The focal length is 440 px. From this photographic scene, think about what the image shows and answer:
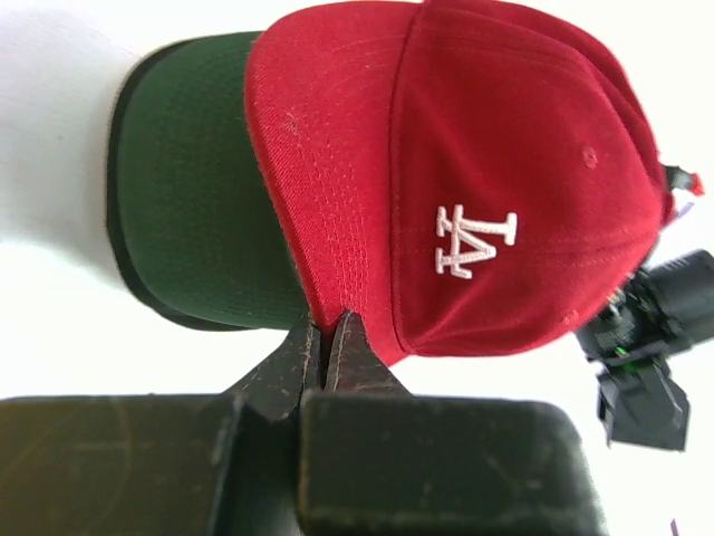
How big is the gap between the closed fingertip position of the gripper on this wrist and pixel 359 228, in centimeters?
3.4

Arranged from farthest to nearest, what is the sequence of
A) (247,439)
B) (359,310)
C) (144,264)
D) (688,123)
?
(688,123) → (144,264) → (359,310) → (247,439)

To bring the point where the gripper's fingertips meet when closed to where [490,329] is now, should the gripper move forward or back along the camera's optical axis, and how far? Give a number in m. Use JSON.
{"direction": "forward", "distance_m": 0.029}

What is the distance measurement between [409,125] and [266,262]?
0.082m

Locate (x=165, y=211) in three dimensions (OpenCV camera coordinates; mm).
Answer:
(-81, -27, 194)

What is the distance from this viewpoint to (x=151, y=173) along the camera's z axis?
7.59 inches

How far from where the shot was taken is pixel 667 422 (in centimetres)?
35.4

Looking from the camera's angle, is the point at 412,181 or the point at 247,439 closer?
the point at 247,439

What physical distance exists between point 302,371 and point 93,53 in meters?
0.211

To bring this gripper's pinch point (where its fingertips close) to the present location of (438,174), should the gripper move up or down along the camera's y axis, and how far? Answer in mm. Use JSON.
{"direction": "up", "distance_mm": 54}

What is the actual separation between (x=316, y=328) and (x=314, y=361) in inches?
0.93

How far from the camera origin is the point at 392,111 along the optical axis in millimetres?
166

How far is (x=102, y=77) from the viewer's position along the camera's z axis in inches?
8.64

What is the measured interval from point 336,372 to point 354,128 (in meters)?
0.095

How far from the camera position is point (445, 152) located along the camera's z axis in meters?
0.167

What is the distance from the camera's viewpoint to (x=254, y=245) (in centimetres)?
18.8

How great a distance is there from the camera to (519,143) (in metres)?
0.163

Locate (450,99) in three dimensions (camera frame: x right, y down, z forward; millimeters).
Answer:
(39, -66, 166)

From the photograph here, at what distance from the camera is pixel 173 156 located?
18.7 centimetres

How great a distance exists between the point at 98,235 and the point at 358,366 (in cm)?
20.3

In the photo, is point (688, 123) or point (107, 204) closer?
point (107, 204)

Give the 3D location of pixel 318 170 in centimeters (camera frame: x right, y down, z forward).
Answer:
(-1.0, -3.2, 14.0)

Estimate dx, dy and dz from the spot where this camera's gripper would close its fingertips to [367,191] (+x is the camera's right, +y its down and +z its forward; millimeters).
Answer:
(12, -46, 10)

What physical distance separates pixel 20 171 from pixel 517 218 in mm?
213

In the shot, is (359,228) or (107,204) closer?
(359,228)

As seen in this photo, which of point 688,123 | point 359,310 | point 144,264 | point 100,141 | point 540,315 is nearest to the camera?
point 359,310

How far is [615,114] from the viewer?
6.39 inches
